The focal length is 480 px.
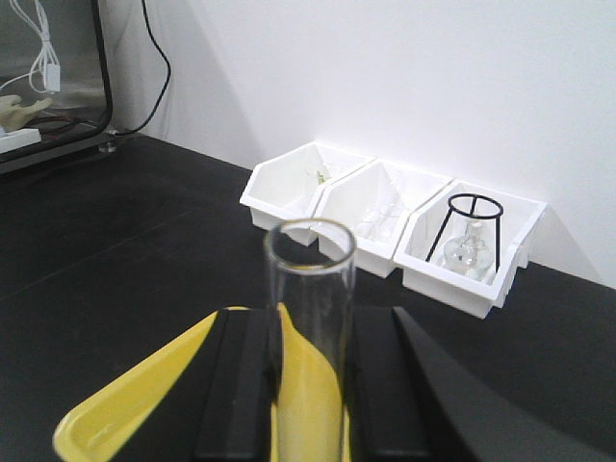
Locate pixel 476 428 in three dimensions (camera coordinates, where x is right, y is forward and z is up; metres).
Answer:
(0.025, 0.069, -0.031)

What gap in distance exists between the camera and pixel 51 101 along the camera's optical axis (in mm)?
1101

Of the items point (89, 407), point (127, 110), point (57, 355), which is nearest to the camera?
point (89, 407)

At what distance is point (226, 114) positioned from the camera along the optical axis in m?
1.150

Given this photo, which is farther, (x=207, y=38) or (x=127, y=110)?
(x=127, y=110)

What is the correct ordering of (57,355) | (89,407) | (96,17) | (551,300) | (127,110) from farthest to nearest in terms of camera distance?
1. (127,110)
2. (96,17)
3. (551,300)
4. (57,355)
5. (89,407)

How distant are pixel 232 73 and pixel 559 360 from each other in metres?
0.857

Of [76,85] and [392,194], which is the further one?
[76,85]

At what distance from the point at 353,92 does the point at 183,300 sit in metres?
0.507

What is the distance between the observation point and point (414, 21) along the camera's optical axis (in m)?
0.810

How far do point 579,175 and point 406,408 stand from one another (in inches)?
30.69

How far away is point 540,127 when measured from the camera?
75.3cm

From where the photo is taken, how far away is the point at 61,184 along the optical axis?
41.89 inches

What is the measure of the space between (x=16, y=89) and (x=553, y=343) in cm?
114.1

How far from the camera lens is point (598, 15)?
66.0 centimetres

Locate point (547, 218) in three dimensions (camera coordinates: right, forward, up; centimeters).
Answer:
(40.0, 79.8, -0.7)

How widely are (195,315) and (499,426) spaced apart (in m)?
0.646

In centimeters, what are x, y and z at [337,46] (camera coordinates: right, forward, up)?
(5.8, 91.1, 32.1)

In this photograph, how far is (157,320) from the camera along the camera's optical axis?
0.666 meters

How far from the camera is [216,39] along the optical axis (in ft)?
3.563

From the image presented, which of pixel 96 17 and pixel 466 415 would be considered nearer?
pixel 466 415

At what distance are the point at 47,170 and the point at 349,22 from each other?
778 mm

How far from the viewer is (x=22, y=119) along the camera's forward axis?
108.5 cm
